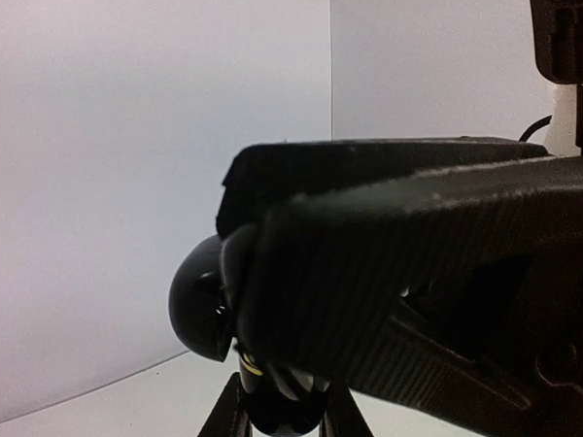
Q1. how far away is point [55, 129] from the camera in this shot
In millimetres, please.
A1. About 414 millimetres.

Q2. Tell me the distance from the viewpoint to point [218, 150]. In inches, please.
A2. About 26.2 inches.

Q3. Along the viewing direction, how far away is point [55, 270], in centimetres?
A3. About 44.9 centimetres.

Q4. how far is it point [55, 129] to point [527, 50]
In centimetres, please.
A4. About 97.2 centimetres.

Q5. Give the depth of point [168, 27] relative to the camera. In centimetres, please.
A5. About 51.8 centimetres.

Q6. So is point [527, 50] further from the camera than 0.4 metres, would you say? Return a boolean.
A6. True

